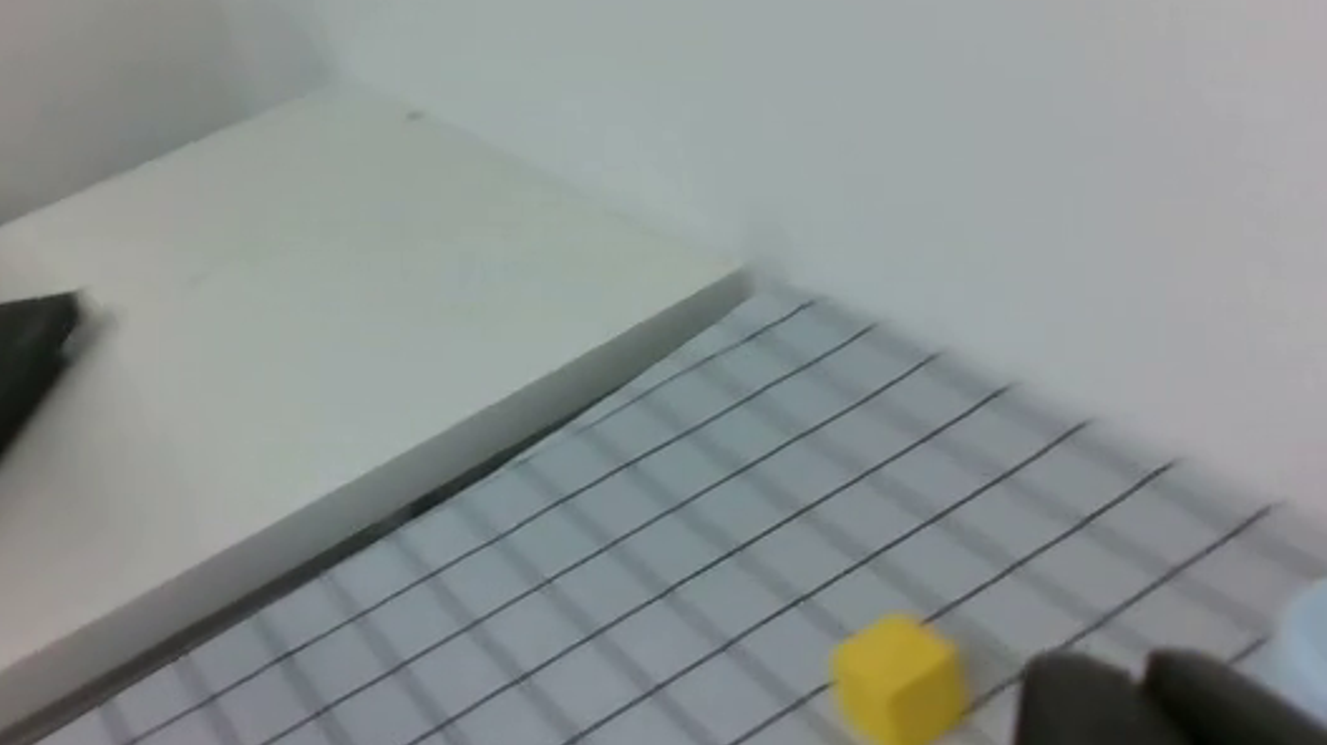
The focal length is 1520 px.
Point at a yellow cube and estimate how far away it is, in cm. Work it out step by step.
Pixel: (895, 683)
Edges: (845, 716), (958, 651)
Span in the image = sqrt((958 - 845)^2 + (716 - 651)^2) = 130 px
True span ≈ 5.3 cm
Distance from the camera = focal length * true span / span in the image = 1520 * 5.3 / 130 = 62.0 cm
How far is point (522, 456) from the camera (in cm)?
84.9
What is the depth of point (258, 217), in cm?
124.8
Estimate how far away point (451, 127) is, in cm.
130.6
